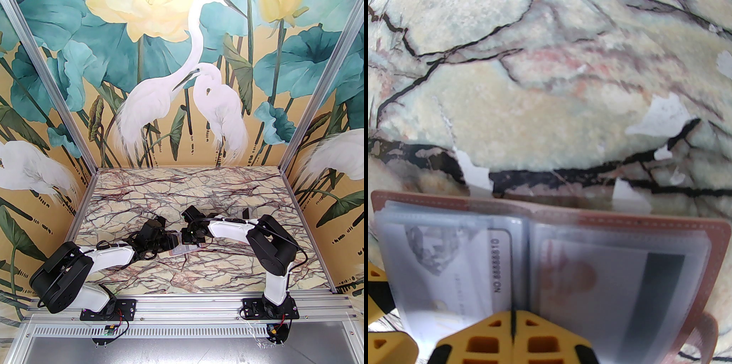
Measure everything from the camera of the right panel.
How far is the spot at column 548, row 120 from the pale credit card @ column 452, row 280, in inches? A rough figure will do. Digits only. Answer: 3
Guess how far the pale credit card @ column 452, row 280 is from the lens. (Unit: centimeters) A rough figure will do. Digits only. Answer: 9
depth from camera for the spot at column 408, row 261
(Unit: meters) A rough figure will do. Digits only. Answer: 0.09
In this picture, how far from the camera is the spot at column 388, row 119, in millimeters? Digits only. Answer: 107
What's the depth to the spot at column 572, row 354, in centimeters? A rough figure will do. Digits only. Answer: 6
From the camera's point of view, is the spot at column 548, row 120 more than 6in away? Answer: no
